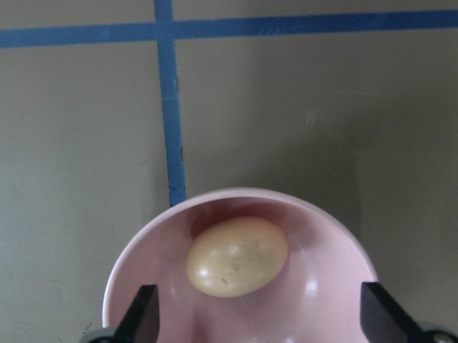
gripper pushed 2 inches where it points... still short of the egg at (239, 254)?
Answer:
No.
